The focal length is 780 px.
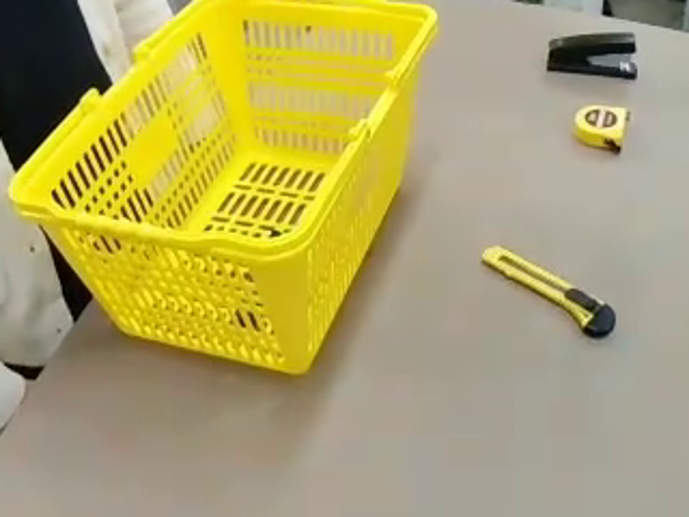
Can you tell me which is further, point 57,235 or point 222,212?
point 222,212

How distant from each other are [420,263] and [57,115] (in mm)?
382

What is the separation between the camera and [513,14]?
110.0 cm

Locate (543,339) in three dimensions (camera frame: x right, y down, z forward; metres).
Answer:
(0.173, 0.070, 0.664)

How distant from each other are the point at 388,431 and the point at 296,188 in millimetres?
316

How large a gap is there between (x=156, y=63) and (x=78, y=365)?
11.25 inches

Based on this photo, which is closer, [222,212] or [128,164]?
[128,164]

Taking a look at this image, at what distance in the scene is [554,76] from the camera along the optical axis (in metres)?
0.965

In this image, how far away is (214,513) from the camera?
573 mm

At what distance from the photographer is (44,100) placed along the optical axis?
698mm

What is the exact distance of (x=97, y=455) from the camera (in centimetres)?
62.1

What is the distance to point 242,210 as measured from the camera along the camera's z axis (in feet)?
2.663

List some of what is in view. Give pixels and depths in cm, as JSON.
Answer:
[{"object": "tape measure", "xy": [601, 126], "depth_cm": 84.7}]

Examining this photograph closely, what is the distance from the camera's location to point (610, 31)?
105.3cm

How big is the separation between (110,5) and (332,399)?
47.2cm

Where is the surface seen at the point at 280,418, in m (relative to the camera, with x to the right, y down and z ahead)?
(-0.054, 0.130, 0.630)

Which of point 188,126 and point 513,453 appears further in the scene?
point 188,126

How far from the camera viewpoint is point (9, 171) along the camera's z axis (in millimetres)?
683
